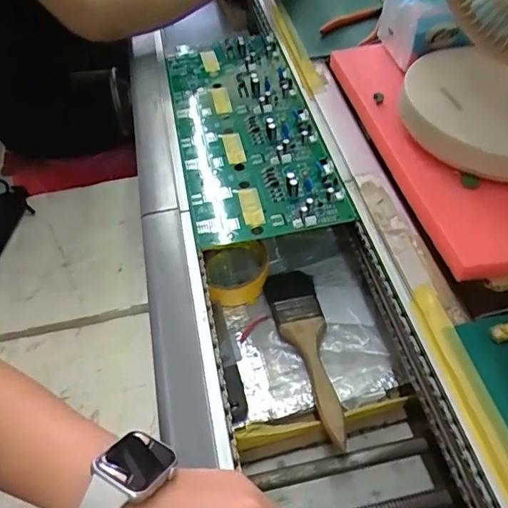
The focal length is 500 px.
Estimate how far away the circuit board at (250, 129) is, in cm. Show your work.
Edges: (239, 36), (276, 236)
True size across the line of sight ≈ 24.9 cm
Apparent size = √((276 - 239)² + (236 - 36)²) = 203 px
Depth = focal length × true size / apparent size = 500 × 24.9 / 203 = 61.3 cm
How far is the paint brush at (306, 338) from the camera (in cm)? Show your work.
Edges: (283, 272), (338, 449)
True size across the line of sight ≈ 17.9 cm
Apparent size = √((338 - 283)² + (449 - 272)²) = 185 px
Depth = focal length × true size / apparent size = 500 × 17.9 / 185 = 48.4 cm
